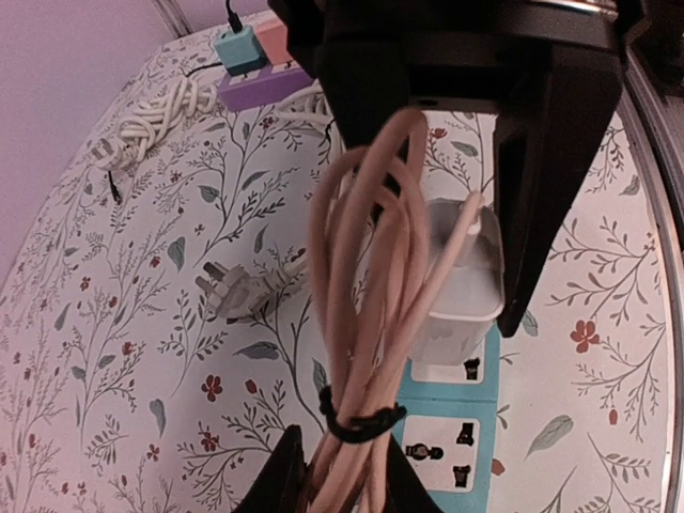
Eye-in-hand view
Centering the tool tip on the teal power strip at (453, 440) calls for a sideways translation of 0.05 m right.
To center the purple power strip at (267, 86) on the tool axis, the gripper moves 0.07 m left and 0.10 m up.
From the end effector fingertips to the loose white plug at (230, 290) it is 0.14 m.
Depth-wise, along the approach, the purple power strip at (267, 86) lies in front of the fingers by 0.31 m.
Aiming the end effector at the teal power strip at (453, 440) requires, in the camera image, a move down.
The gripper's remaining advance to be level with the teal power strip at (453, 440) is 0.03 m.
